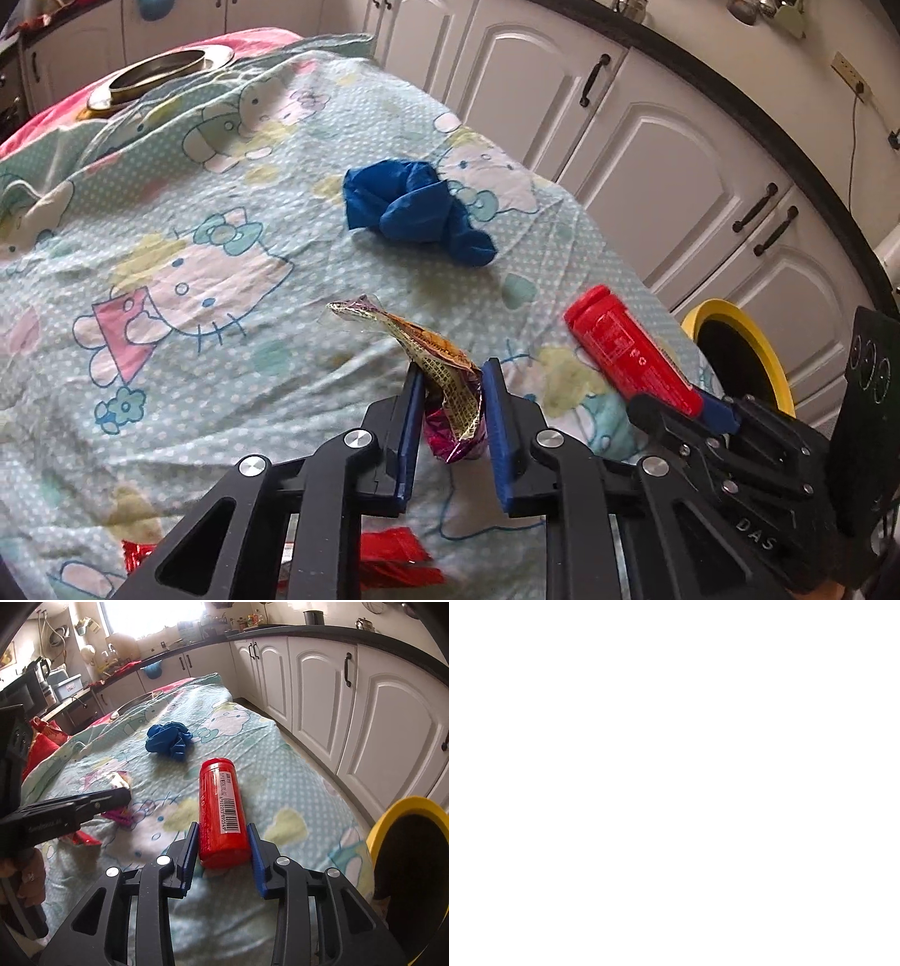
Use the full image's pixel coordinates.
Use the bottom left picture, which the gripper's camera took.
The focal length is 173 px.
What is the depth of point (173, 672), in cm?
116.9
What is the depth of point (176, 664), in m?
1.129
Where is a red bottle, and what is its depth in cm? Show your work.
Pixel: (220, 809)
Opposite edges: (198, 816), (243, 809)
Span in pixels = sqrt((243 - 198)^2 + (816 - 809)^2) = 46 px
Real span ≈ 3.0 cm
Distance = focal length * real span / span in pixels = 173 * 3.0 / 46 = 11.3 cm
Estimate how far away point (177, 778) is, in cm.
18.4
